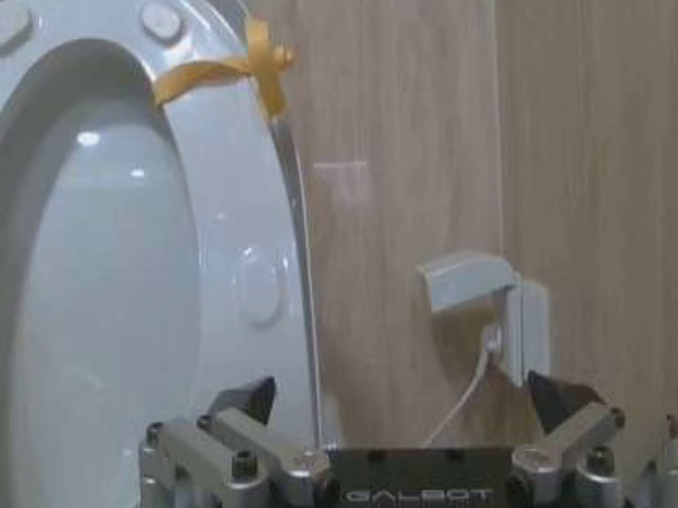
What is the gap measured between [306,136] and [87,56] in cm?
31.6

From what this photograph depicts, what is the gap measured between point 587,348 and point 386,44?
1.362 ft

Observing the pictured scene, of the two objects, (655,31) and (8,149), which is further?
(8,149)

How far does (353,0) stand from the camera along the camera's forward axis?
0.75m

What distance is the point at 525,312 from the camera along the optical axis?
597 mm

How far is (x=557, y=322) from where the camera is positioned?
0.59 metres

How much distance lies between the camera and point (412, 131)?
73.7 cm

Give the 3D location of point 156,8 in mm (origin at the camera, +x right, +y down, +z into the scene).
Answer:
(-159, -162, 470)

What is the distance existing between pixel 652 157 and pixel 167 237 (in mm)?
424

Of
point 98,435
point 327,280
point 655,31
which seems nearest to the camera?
point 655,31

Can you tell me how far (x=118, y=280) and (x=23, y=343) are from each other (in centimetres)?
8.6

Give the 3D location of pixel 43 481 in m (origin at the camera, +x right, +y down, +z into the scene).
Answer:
(-0.238, 0.137, 0.450)

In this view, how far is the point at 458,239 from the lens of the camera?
0.73m

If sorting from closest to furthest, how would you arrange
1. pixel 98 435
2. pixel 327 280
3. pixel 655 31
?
pixel 655 31
pixel 98 435
pixel 327 280

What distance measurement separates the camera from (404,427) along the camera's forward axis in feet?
2.37

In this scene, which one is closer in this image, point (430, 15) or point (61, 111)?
point (61, 111)

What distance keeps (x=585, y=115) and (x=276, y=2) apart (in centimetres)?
44.0

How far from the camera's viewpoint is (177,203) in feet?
1.61

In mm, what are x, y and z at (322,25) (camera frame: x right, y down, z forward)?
(-22, -245, 747)

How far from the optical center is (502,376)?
696 mm

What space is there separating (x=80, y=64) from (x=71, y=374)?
8.03 inches

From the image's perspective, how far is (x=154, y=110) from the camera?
0.49 m
